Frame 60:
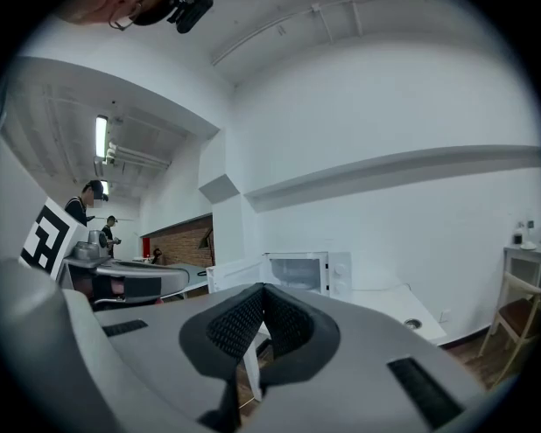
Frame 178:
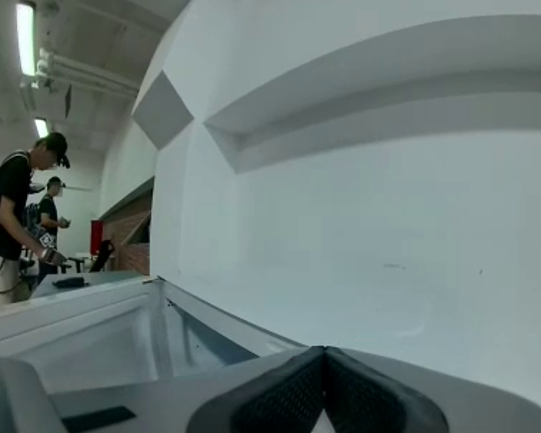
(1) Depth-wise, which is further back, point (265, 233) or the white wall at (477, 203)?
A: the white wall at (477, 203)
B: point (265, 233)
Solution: B
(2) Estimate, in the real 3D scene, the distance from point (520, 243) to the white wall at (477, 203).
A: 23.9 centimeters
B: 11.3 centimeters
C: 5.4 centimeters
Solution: B
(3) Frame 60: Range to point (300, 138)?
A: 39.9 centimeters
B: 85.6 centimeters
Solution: B
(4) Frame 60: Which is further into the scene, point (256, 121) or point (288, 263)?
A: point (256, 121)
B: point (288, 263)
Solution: A
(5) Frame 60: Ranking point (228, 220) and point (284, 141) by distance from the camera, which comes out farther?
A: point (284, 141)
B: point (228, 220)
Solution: B
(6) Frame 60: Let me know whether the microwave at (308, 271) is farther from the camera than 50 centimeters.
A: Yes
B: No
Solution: A
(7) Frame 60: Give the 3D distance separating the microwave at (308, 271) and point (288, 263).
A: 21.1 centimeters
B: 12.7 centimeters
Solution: B
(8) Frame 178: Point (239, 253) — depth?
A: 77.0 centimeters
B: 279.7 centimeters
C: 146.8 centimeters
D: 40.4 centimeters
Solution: A
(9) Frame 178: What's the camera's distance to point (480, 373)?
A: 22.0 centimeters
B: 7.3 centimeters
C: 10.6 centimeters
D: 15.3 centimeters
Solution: A
